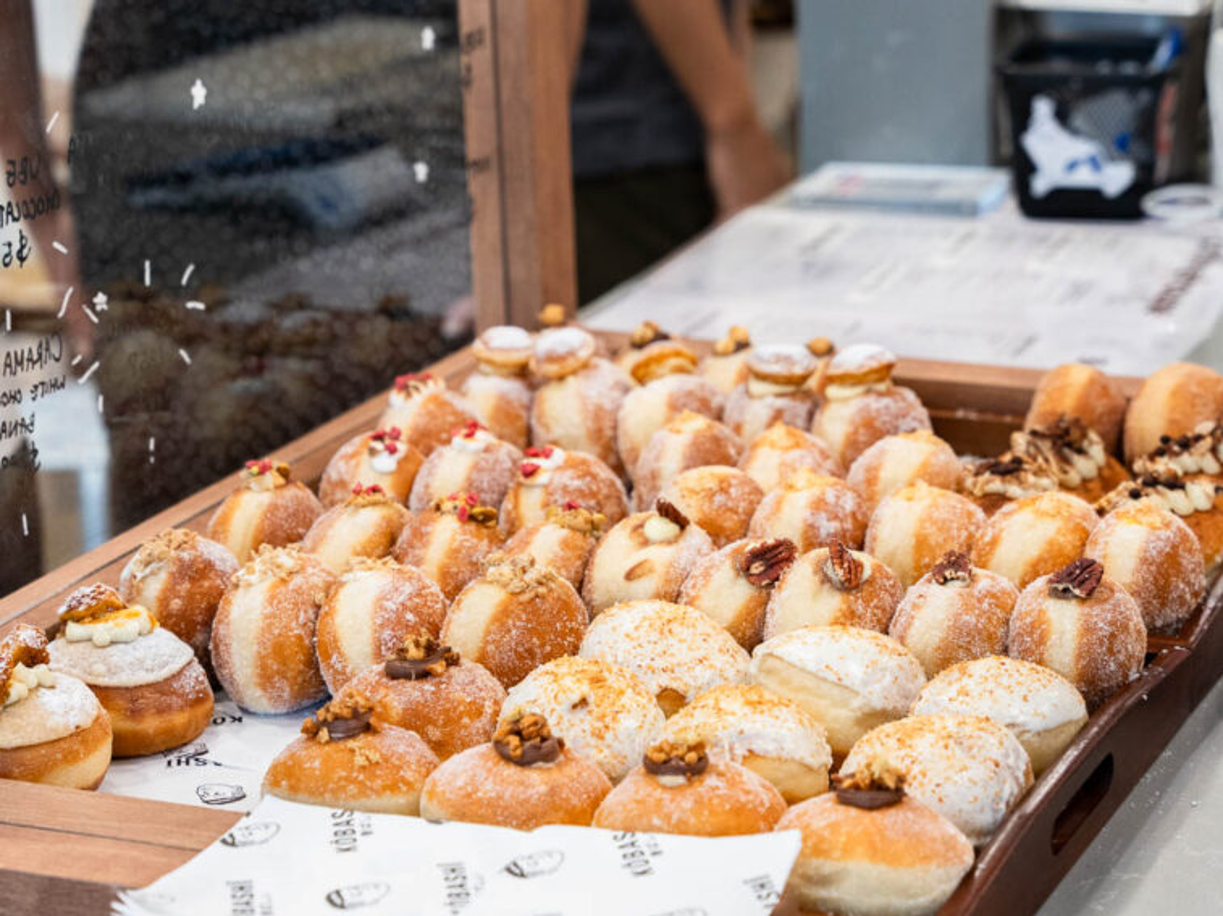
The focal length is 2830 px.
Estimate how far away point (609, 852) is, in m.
1.199
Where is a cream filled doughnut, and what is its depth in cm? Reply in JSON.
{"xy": [839, 679], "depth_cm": 135.5}
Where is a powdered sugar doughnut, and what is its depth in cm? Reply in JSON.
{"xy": [374, 617], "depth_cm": 144.0}
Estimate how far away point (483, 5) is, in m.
1.915
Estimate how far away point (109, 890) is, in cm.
119.3
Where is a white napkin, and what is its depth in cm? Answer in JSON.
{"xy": [472, 897], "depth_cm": 117.9}
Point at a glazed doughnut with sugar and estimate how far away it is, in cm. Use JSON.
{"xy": [874, 850], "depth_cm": 120.3}
